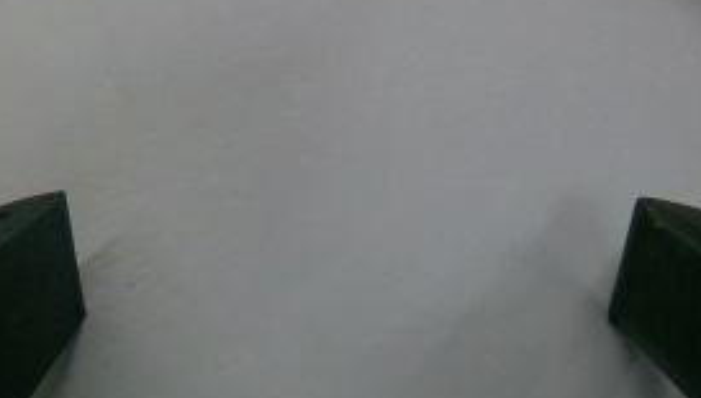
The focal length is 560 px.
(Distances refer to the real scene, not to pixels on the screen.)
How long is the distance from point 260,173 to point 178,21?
43 mm

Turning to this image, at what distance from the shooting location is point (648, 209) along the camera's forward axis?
0.083m

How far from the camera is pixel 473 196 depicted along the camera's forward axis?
4.34 inches

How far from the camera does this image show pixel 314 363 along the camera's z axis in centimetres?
9.2

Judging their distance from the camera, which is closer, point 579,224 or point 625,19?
point 579,224

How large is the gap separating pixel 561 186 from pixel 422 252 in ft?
0.105

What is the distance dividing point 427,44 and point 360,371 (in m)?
0.073

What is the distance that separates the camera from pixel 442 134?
0.116 meters

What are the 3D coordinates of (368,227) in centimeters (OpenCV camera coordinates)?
(0.3, 0.5, 10.5)

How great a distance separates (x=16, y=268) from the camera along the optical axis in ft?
0.226

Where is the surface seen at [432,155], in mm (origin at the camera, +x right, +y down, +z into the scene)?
(16, -9, 114)

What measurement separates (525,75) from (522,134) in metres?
0.016

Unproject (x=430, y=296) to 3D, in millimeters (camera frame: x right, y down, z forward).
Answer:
(14, 17, 100)

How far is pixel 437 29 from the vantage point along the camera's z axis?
0.129 meters

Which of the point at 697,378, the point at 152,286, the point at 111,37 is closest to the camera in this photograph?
the point at 697,378

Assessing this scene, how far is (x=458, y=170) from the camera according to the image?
0.369 feet

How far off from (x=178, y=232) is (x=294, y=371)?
0.033 m

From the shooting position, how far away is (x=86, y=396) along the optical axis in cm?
8.7

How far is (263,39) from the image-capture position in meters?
0.124

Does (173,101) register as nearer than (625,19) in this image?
Yes

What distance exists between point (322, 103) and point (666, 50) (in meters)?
0.080

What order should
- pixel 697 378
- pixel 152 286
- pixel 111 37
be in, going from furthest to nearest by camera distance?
pixel 111 37, pixel 152 286, pixel 697 378

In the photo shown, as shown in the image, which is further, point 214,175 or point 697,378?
point 214,175
